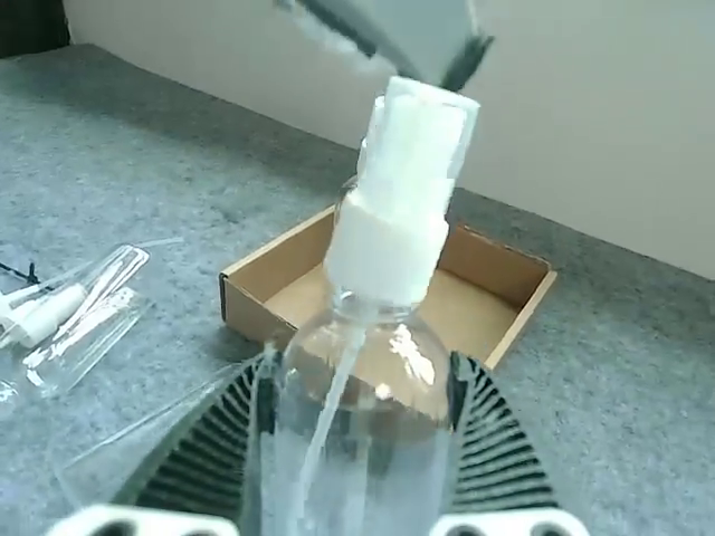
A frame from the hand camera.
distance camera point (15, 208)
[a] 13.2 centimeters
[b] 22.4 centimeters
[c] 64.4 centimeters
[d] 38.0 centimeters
d
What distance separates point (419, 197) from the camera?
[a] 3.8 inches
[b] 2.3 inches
a
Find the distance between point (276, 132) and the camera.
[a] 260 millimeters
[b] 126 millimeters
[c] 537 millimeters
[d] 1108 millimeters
c
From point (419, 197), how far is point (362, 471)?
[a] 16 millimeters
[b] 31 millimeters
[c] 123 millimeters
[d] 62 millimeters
d
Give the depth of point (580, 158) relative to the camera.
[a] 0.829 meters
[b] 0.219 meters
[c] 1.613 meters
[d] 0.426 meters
d
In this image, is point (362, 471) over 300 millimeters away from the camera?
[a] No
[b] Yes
a
